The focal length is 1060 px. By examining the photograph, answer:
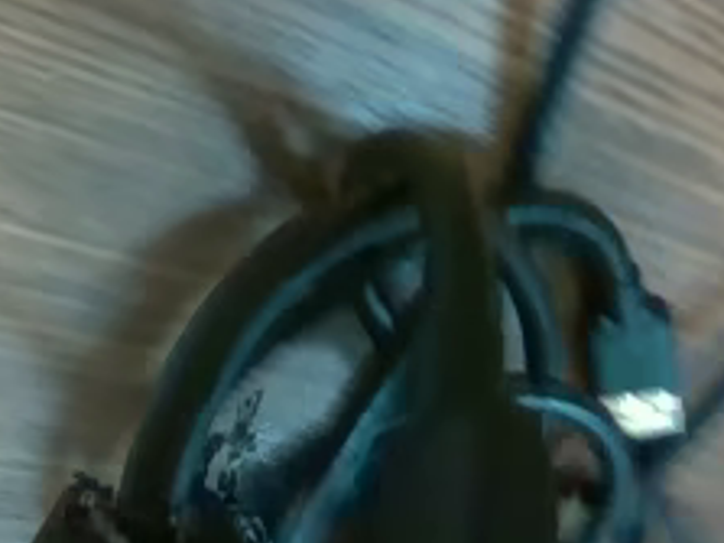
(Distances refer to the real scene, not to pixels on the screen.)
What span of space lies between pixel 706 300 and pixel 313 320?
93mm

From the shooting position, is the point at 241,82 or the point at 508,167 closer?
the point at 241,82

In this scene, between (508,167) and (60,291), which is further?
(508,167)

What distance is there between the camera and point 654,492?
239mm

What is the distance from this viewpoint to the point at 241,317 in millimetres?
147

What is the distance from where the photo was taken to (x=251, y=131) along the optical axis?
0.150 metres

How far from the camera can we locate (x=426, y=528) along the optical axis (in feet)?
0.440

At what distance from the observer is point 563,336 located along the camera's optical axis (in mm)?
196

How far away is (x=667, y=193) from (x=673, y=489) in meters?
0.075

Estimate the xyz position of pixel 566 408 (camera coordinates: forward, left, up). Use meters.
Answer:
(0.197, -0.034, -0.023)

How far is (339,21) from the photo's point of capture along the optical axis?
0.149 meters

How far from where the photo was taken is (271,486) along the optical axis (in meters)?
0.169

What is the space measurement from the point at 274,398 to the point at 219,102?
48 mm

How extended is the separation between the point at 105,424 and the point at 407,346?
0.048m

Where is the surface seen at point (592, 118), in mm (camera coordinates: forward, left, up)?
(183, -37, 26)

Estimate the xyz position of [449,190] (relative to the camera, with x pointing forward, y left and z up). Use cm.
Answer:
(15.9, -1.2, 1.2)

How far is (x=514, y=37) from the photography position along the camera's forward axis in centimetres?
16.7

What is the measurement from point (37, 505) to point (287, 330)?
0.156 feet

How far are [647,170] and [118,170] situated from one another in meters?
0.098

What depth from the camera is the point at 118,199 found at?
0.471ft
